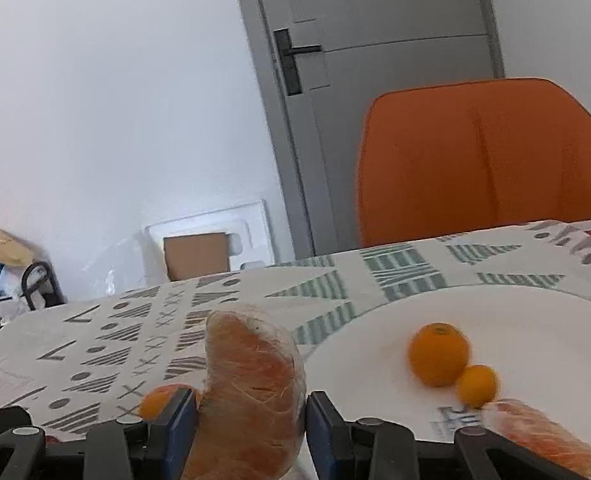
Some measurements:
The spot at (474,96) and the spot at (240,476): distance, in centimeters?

It comes to 77.8 centimeters.

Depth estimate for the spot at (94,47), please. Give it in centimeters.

The camera is 154.8 centimeters from the spot at (94,47).

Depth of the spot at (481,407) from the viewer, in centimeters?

It's roughly 23.5 centimeters from the lens.

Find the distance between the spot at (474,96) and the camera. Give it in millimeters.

Depth: 754 millimeters.

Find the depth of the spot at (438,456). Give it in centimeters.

The spot at (438,456) sits about 8.5 centimeters away.

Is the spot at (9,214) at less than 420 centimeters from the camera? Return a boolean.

True

